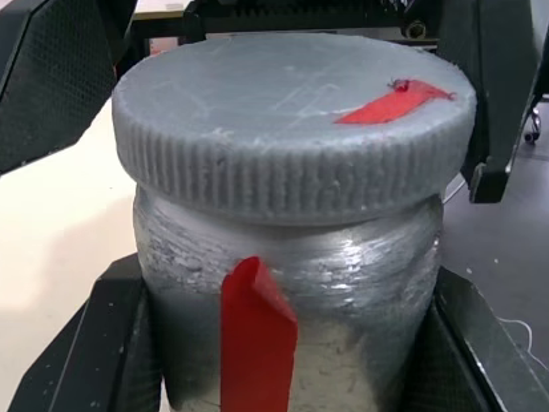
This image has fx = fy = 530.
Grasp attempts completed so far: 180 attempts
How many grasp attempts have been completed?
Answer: 180 grasp attempts have been completed.
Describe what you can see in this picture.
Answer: A grey jar with a ridged screw lid fills most of the view, with one red strip on the lid and another on its side. Black gripper parts surround the jar. A pale surface is on the left and a grey floor is on the right.
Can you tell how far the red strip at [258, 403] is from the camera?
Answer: About 2.7 in
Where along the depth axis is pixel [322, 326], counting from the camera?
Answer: About 2.5 in
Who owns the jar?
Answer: Can't tell from the photo.
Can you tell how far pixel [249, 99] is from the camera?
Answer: About 2.6 in
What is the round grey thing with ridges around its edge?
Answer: A screw-on jar lid.
